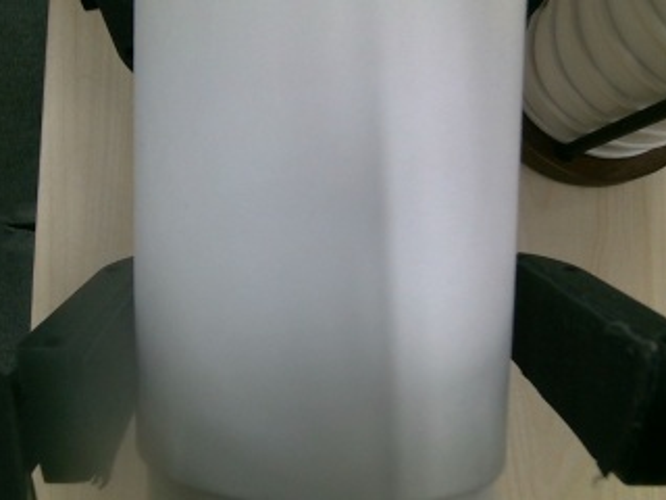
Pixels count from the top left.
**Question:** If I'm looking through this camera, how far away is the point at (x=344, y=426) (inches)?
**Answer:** 2.7 in, roughly.

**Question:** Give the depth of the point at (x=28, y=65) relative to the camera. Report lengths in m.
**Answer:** The depth is 0.266 m.

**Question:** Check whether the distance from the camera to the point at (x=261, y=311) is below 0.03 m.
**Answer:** no

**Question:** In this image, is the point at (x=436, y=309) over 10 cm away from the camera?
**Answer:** no

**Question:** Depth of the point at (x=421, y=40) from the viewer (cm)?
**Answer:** The camera is 6.6 cm from the point at (x=421, y=40).

